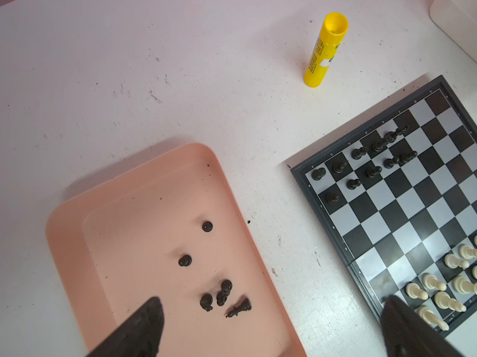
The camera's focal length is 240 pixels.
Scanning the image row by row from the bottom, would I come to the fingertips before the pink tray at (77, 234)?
Yes.
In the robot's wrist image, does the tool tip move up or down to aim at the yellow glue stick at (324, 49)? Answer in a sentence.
In my own camera frame, to point at the yellow glue stick at (324, 49) I have to go up.
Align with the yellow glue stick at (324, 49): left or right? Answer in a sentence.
To line up with the yellow glue stick at (324, 49), the gripper must shift right.
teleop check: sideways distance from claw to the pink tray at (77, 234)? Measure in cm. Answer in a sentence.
To line the gripper up with the pink tray at (77, 234), it needs to move 22.0 cm to the left.
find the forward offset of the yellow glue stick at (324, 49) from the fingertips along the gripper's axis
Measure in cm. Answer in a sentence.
Along the gripper's pointing direction, the yellow glue stick at (324, 49) lies ahead of the fingertips by 23.0 cm.
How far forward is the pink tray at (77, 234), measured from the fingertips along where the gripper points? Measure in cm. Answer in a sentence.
The pink tray at (77, 234) lies ahead of the gripper tips, along the gripper axis, by 15.8 cm.
